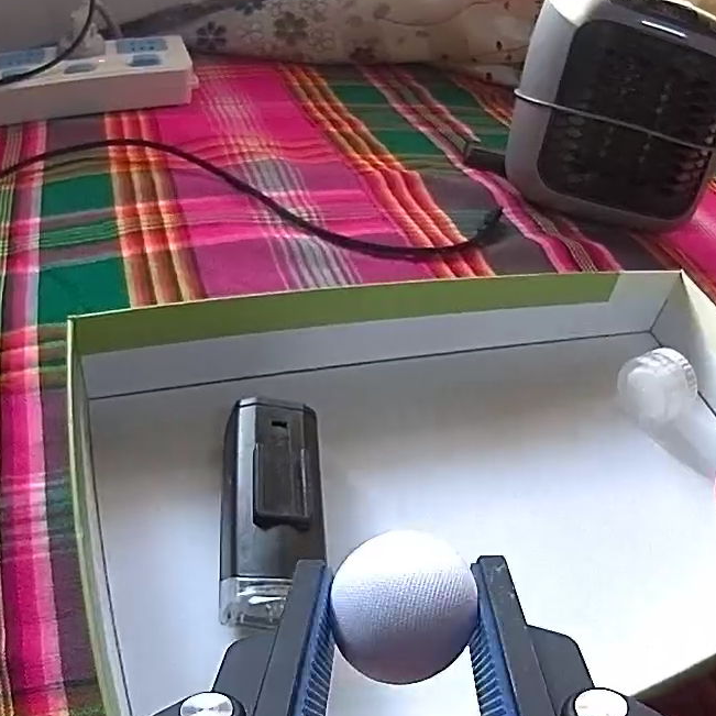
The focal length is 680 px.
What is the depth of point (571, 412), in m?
0.246
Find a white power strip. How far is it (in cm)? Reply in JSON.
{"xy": [3, 94], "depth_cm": 31.9}
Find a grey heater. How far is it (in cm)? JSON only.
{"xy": [625, 99], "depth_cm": 30.6}
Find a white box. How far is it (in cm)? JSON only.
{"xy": [366, 336], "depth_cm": 23.2}
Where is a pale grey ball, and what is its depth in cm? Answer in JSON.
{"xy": [405, 618], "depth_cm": 10.4}
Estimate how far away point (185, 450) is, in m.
0.201
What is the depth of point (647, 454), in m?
0.240
